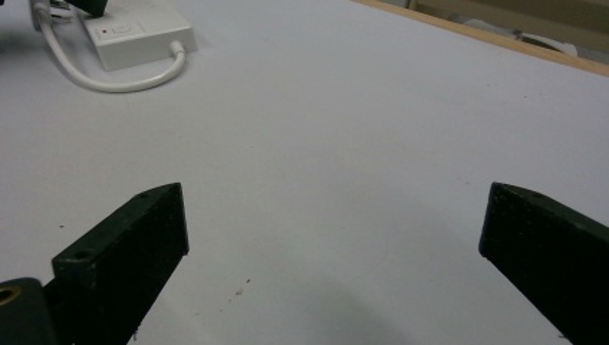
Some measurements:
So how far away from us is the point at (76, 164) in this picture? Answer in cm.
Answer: Approximately 19.7 centimeters
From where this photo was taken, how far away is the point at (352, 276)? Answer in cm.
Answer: Approximately 15.1 centimeters
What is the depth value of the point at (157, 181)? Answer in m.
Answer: Approximately 0.189 meters
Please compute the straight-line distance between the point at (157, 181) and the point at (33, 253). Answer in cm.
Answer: Approximately 6.7 centimeters
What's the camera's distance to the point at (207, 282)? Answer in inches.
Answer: Approximately 5.8 inches
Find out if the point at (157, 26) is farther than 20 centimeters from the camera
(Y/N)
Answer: Y
